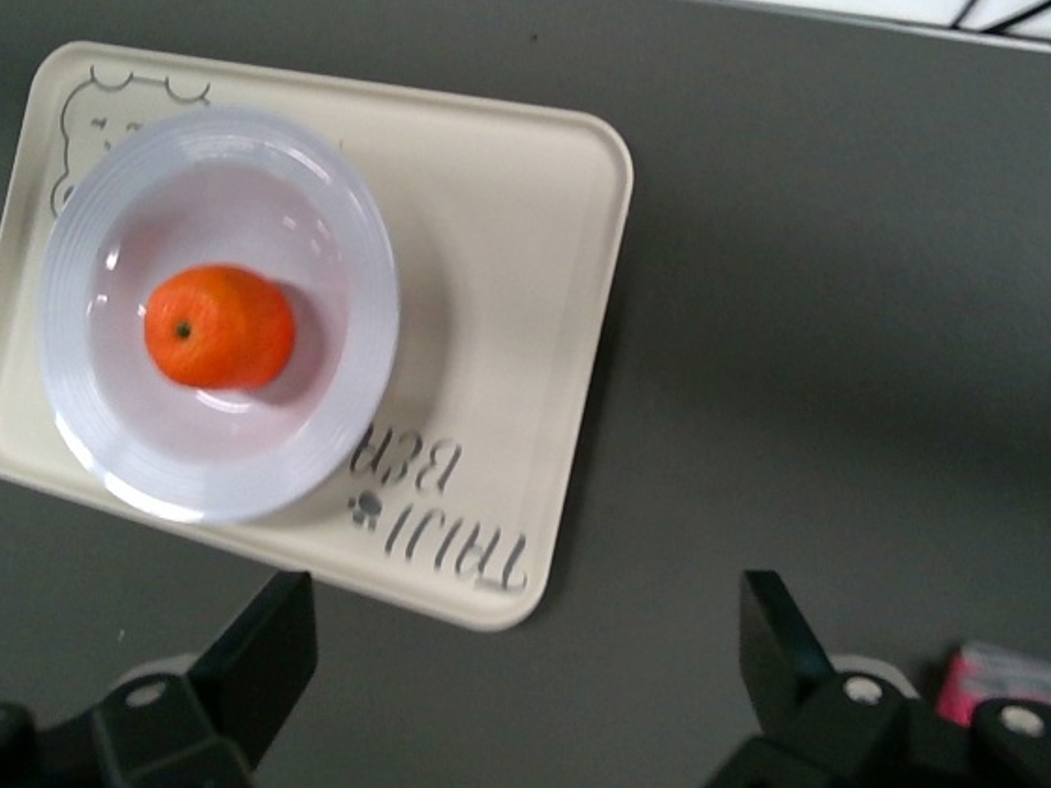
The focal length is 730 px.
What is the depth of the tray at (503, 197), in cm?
41.7
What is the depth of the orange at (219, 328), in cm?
37.7
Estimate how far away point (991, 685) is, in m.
0.321
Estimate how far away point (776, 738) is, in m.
0.088
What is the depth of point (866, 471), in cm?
34.8
